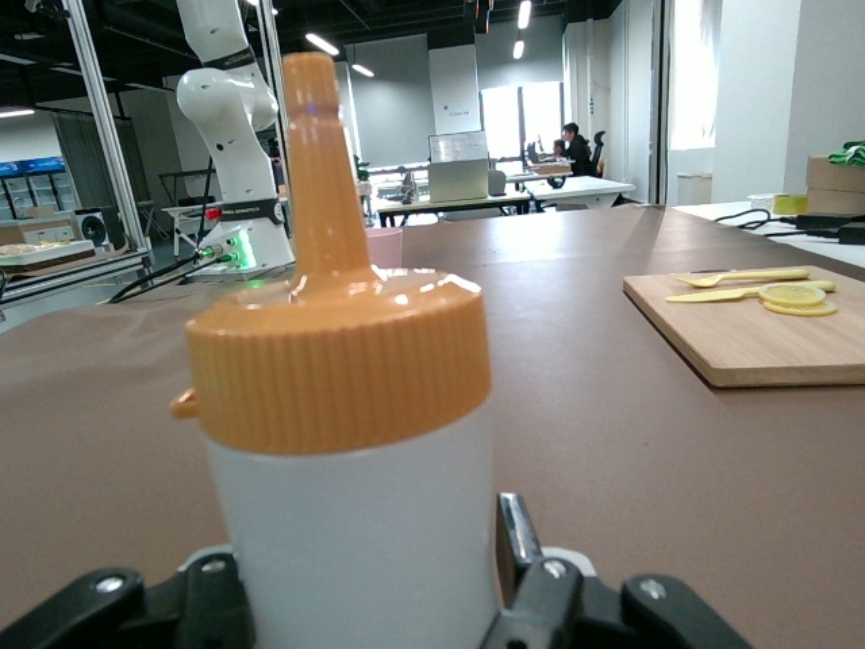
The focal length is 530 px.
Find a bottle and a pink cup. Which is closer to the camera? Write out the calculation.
Bottle: pixel (338, 398), depth ≈ 8.1 cm
Pink cup: pixel (383, 242), depth ≈ 51.1 cm
Comparison: 8.1 < 51.1
Answer: bottle
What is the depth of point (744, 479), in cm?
28.7
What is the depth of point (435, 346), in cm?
8.6
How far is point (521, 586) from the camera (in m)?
0.11
